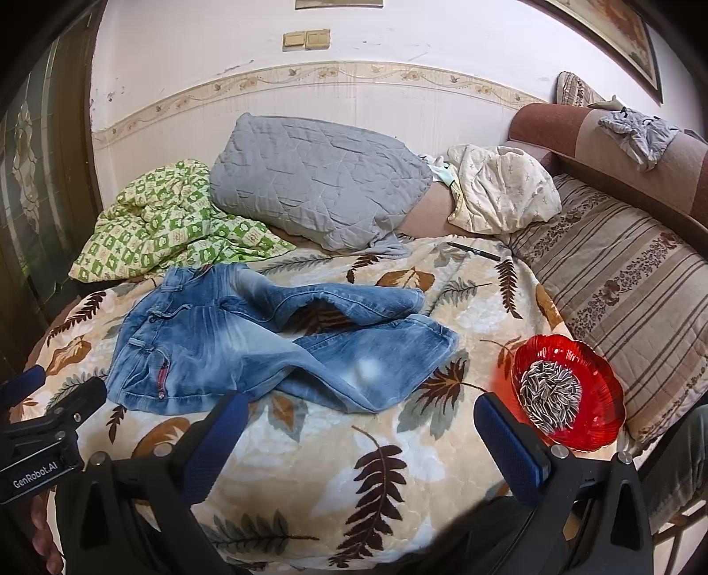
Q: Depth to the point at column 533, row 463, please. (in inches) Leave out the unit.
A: 2.4
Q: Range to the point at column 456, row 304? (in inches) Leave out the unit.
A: 19.1
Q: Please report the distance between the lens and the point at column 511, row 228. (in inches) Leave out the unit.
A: 26.5
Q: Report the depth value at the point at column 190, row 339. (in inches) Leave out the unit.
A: 14.3
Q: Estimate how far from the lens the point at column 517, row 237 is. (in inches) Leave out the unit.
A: 26.3
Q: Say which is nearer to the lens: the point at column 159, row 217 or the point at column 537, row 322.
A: point at column 537, row 322
